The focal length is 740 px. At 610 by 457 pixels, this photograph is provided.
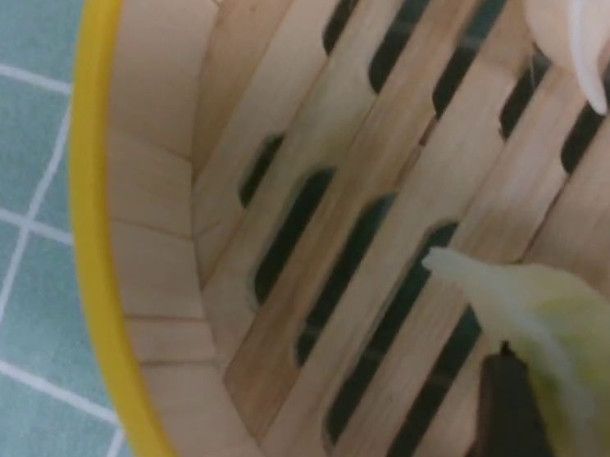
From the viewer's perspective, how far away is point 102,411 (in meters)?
0.194

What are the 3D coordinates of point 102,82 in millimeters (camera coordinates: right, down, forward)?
(-37, -27, 137)

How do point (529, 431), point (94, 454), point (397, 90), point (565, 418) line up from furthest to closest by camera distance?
1. point (94, 454)
2. point (397, 90)
3. point (565, 418)
4. point (529, 431)

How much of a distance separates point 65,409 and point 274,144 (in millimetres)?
95

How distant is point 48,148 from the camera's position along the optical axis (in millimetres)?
208

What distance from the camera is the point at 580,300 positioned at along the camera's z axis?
0.127 metres

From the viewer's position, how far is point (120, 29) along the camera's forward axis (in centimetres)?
13.8

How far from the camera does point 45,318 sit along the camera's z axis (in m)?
0.202

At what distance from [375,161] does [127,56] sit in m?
0.051

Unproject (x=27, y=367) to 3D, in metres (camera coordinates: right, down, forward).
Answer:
(-0.074, 0.037, 0.203)

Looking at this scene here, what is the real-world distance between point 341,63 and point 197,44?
0.100 ft

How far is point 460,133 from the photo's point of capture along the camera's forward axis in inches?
5.57

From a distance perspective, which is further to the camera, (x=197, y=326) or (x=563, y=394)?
(x=197, y=326)

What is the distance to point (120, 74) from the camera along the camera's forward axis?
14.0 centimetres

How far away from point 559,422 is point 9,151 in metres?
0.162

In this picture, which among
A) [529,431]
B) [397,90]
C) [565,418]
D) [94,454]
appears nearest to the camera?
[529,431]

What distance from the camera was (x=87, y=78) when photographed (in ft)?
0.449

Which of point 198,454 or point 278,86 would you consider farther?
point 278,86

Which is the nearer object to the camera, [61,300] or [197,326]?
[197,326]

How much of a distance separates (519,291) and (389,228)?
28mm

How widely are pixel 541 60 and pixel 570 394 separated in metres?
0.061

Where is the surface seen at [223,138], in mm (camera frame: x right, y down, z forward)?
(-17, -19, 157)

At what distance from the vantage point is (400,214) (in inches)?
5.67
